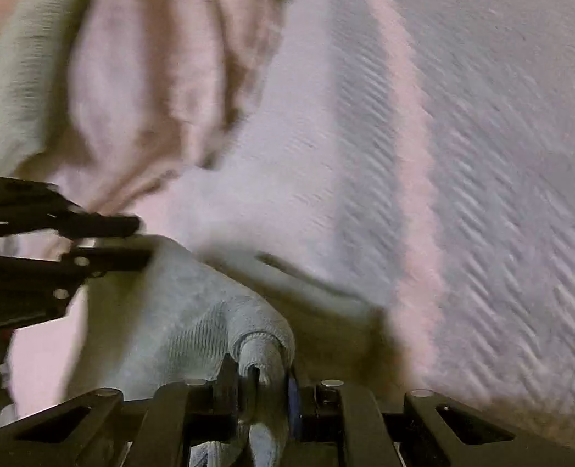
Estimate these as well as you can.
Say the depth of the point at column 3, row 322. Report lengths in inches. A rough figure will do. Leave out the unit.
6
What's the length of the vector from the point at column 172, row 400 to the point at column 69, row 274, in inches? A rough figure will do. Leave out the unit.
5
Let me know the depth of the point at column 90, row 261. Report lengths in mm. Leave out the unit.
199
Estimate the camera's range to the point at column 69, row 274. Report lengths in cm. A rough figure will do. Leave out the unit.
19
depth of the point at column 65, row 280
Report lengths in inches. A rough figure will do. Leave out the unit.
7
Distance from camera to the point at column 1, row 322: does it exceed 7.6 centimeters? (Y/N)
Y
